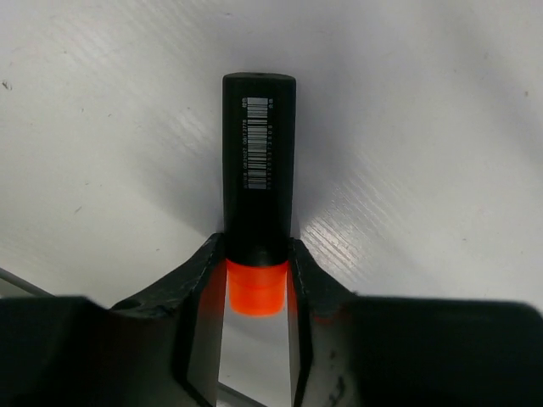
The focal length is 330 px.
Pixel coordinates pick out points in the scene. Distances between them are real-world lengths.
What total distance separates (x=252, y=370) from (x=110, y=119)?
0.527ft

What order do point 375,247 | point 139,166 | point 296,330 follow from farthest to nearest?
point 375,247 > point 139,166 > point 296,330

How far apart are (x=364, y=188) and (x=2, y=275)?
0.17 meters

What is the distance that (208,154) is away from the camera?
12.7cm

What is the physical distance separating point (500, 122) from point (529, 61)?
0.068 ft

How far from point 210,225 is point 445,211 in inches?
3.96

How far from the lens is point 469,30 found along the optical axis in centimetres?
10.5

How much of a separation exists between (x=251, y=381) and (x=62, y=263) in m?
0.13

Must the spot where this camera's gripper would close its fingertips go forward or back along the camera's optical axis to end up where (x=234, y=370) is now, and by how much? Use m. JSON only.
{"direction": "forward", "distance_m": 0.052}

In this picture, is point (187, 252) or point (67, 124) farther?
point (187, 252)

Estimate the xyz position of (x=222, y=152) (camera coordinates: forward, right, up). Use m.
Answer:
(0.121, -0.018, 0.020)

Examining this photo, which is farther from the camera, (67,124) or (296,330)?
(67,124)

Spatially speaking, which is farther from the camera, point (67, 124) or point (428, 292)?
point (428, 292)

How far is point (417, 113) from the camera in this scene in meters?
0.12

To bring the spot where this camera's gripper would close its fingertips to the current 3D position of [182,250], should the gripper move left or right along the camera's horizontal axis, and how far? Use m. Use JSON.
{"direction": "left", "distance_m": 0.034}

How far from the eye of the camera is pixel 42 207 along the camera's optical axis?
0.458 feet

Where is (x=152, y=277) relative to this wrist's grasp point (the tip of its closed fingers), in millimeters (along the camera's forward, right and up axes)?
(11, -52, -18)

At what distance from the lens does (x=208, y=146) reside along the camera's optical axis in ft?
0.41

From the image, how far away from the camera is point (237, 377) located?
0.674ft

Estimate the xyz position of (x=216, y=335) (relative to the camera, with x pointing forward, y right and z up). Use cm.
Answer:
(11.4, -1.9, -4.4)

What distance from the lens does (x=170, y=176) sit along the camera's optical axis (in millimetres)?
132

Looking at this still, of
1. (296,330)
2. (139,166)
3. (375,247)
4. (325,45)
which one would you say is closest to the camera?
(296,330)

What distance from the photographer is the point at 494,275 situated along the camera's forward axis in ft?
0.53

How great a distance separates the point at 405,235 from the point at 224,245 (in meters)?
0.08

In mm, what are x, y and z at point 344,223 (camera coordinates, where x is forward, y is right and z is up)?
(144, 31, -7)

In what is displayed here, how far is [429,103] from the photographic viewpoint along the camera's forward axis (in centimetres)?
11.7

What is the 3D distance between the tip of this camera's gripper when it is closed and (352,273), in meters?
0.05
